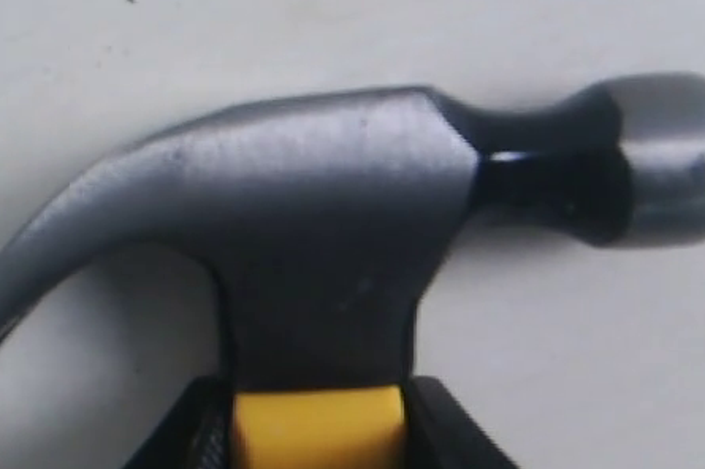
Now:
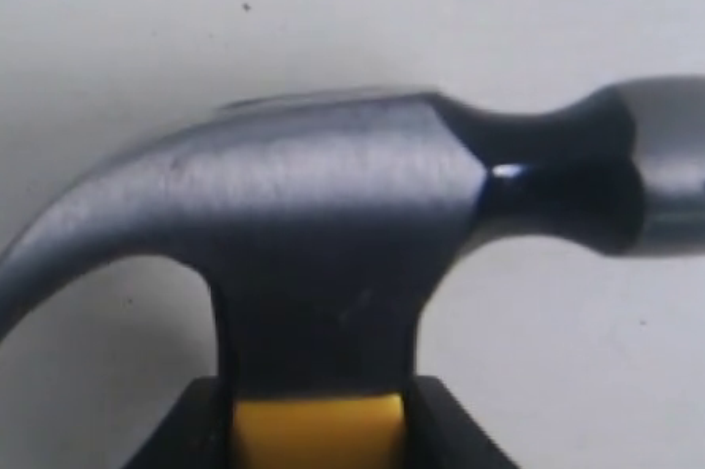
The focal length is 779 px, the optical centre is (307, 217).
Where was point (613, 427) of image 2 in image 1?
out of view
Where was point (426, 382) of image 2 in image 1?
on the gripper
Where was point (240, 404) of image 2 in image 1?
moved
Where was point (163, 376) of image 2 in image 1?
hidden
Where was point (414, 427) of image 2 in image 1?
on the gripper
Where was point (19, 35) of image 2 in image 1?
out of view
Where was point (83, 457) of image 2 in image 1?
out of view
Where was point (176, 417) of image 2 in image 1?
on the gripper
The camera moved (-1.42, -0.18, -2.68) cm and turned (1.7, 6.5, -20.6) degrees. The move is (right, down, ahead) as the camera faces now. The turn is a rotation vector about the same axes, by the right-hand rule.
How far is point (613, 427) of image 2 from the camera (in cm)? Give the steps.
In image 1: out of view, so can't triangulate
Estimated depth ≈ 15.3 cm
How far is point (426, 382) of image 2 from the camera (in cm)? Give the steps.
In image 1: it moves with the camera, so can't triangulate
Estimated depth ≈ 11.5 cm
